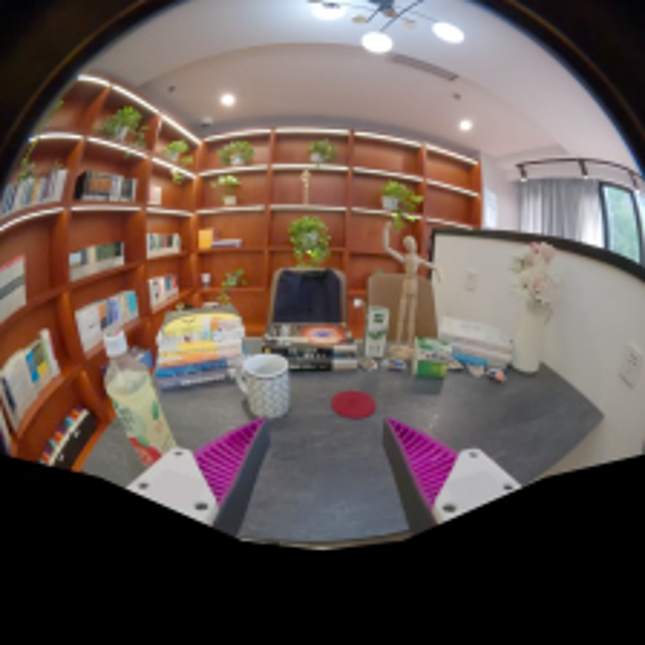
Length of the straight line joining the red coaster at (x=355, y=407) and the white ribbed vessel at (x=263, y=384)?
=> I'd say 0.6 ft.
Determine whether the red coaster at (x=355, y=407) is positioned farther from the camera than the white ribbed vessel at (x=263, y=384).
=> yes
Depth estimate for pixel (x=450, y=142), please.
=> About 6.8 ft.
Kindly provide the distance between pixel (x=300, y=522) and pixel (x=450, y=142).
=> Straight line: 10.9 ft.
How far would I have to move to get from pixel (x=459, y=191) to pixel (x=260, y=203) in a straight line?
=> Close to 7.2 ft.
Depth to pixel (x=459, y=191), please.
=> Roughly 7.4 ft from the viewpoint.
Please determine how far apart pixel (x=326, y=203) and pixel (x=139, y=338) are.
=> It's about 7.3 ft.
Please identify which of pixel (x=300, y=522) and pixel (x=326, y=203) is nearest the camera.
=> Looks like pixel (x=300, y=522).
